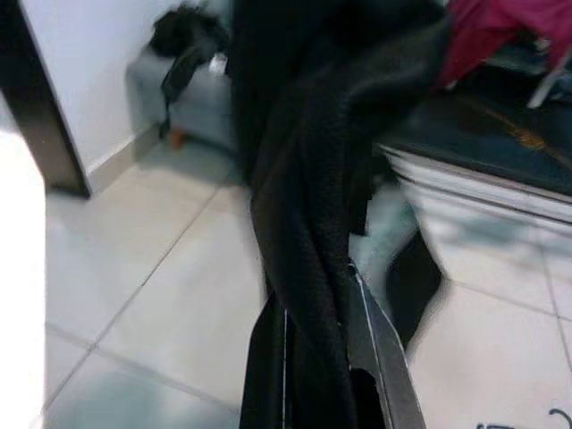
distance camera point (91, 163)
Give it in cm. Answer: 111.3 cm
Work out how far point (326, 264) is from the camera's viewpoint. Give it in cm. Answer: 6.7 cm
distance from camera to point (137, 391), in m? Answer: 0.797 m
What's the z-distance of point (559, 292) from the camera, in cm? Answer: 108.7 cm
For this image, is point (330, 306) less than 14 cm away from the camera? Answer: yes
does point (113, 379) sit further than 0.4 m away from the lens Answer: yes
